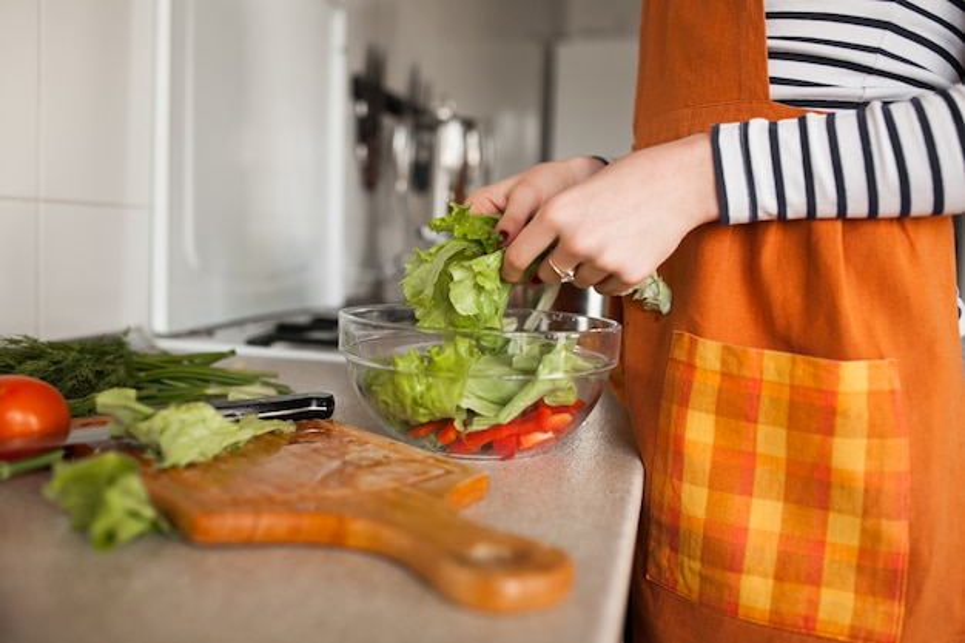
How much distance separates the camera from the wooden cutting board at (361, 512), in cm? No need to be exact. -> 78 centimetres.
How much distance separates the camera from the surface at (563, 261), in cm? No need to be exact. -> 94 centimetres.
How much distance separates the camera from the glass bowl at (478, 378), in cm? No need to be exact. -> 95 centimetres.
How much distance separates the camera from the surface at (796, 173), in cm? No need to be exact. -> 91 centimetres.
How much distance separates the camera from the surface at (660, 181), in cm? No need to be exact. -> 92 centimetres.
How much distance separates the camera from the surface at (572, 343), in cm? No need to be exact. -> 97 centimetres.
